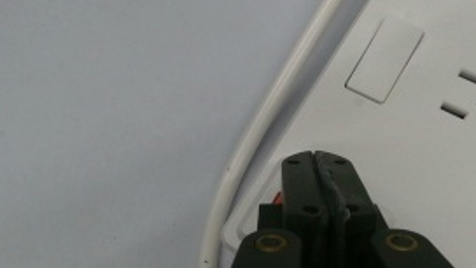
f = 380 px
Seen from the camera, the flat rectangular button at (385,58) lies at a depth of 12cm.
